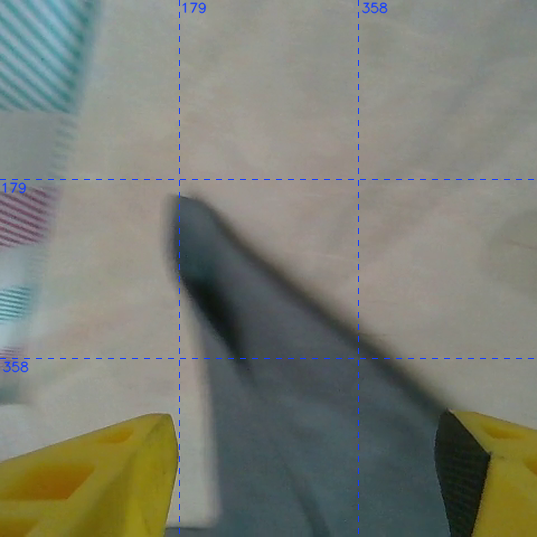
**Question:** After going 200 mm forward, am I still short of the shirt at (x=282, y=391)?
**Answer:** no

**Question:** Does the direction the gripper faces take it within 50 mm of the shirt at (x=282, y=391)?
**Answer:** no

